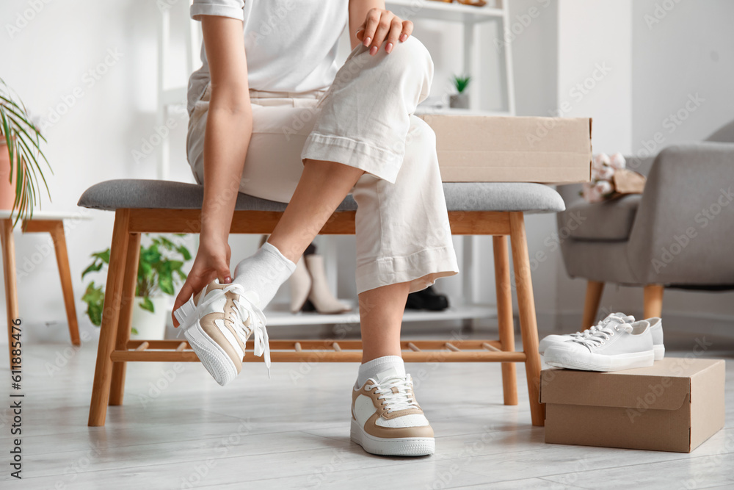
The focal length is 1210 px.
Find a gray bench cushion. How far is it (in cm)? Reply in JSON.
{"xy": [244, 200], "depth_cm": 258.3}
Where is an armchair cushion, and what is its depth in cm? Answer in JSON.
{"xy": [601, 219], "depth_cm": 435.0}
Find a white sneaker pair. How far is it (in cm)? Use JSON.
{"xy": [607, 345], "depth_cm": 243.4}
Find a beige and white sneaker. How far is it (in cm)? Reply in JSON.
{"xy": [223, 329], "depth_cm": 216.5}
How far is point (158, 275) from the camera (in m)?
4.49
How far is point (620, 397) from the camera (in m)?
2.38
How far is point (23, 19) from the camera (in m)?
4.48
